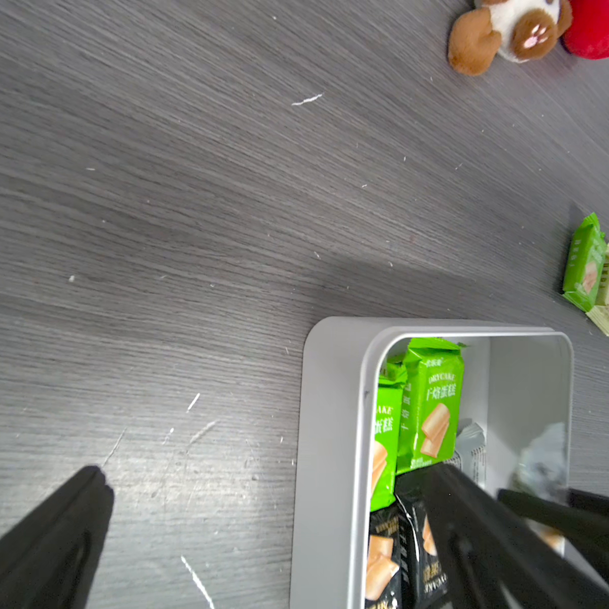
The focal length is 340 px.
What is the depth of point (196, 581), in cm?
18.0
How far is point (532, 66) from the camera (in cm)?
30.7
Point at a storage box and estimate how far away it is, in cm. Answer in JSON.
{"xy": [335, 544], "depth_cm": 17.1}
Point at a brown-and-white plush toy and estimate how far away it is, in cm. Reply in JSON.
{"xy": [514, 28], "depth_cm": 24.9}
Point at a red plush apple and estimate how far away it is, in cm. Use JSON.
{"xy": [599, 34], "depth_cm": 30.7}
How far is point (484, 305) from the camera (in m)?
0.284
